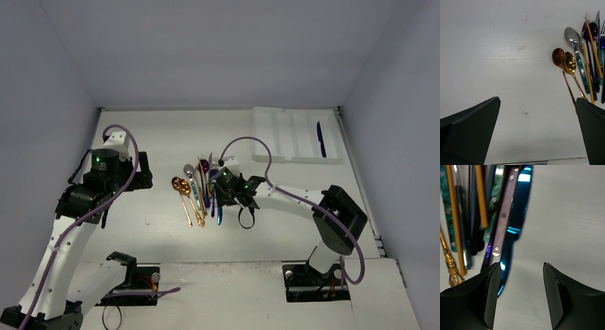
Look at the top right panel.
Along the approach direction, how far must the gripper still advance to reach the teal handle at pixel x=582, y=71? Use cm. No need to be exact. 20 centimeters
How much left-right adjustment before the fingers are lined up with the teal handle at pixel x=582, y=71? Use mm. Right 122 millimeters
